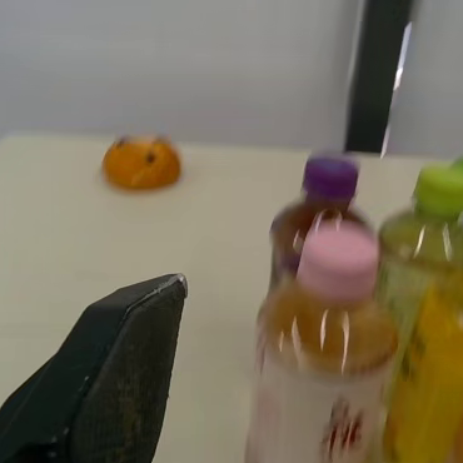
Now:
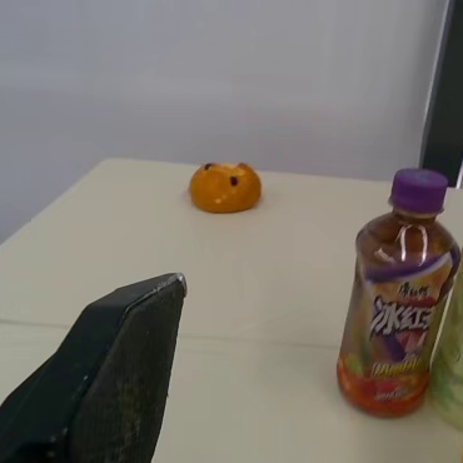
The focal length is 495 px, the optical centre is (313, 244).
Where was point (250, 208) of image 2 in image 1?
[170, 184]
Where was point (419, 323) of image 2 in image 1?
hidden
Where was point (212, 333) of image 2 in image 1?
hidden
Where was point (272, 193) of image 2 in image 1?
[192, 167]
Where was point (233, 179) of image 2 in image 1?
[149, 156]
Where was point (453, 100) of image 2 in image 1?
[376, 65]
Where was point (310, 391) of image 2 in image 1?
[235, 377]
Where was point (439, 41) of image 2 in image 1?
[361, 3]
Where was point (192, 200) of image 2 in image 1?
[106, 178]
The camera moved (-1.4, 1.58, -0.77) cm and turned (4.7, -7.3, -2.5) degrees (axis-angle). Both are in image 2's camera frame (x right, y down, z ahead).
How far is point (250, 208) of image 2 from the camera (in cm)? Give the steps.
In image 1: (170, 184)
Lens distortion: small
Without the rotation = (170, 184) rotated by (-4.7, 7.3, 2.5) degrees = (239, 221)
Shift in y = 221 - 208 = 13 px
Pixels from centre = 221 - 244 = -23 px
Depth = (focal length * move down - pixels from centre * move ahead) / shift = (495 * 1.58 - (-23) * (-0.77)) / 13 = (782.1 - 17.71) / 13 = 764.39 / 13 = 58.8 cm
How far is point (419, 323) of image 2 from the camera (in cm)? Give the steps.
In image 1: hidden, so can't triangulate
Depth ~ 28.5 cm
